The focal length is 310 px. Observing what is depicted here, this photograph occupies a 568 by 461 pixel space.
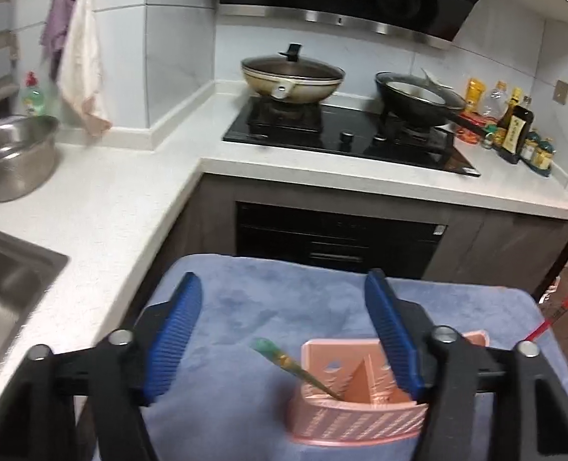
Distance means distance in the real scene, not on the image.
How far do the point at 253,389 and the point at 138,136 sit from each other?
24.19 inches

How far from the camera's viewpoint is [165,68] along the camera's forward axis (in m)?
0.670

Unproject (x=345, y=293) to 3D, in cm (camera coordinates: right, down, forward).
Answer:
(9.9, 10.4, 48.7)

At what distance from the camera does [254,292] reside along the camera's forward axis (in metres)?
0.474

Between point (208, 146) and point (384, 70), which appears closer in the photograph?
point (208, 146)

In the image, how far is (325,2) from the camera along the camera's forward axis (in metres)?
0.831

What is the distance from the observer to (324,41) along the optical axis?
998 millimetres

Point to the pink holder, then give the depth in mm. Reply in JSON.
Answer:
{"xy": [356, 419], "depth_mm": 230}

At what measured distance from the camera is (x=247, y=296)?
46.6cm

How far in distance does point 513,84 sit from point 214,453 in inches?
63.10

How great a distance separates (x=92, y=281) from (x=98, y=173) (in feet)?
1.066

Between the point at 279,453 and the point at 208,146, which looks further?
the point at 208,146

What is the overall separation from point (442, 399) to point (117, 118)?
800 millimetres

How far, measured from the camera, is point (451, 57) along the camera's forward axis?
97.7 cm

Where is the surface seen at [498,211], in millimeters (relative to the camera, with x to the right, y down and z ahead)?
(627, -36, 743)

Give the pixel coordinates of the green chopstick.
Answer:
(296, 369)

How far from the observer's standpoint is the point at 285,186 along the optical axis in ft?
2.429

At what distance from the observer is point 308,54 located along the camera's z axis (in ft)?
3.397

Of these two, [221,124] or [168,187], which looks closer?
[168,187]
